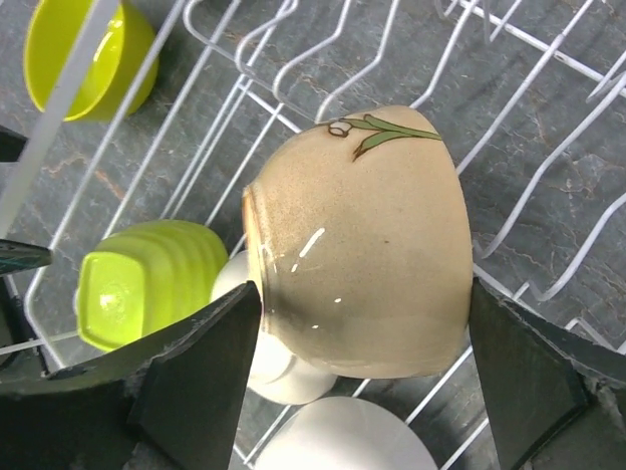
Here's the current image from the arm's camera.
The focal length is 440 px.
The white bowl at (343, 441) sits 8.4 inches from the camera.
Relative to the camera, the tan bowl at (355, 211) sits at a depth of 5.1 inches.
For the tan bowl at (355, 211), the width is 2.8 inches.
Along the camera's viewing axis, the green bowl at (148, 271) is 9.8 inches out.
